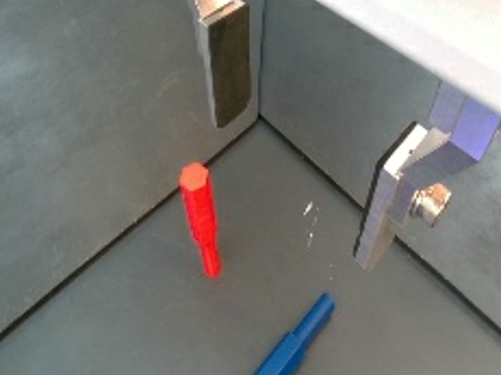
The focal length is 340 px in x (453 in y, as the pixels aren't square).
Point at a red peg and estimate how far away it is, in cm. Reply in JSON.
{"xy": [202, 222], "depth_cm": 27.9}
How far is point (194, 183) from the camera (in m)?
0.258
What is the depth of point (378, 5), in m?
0.070
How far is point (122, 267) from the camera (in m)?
0.342
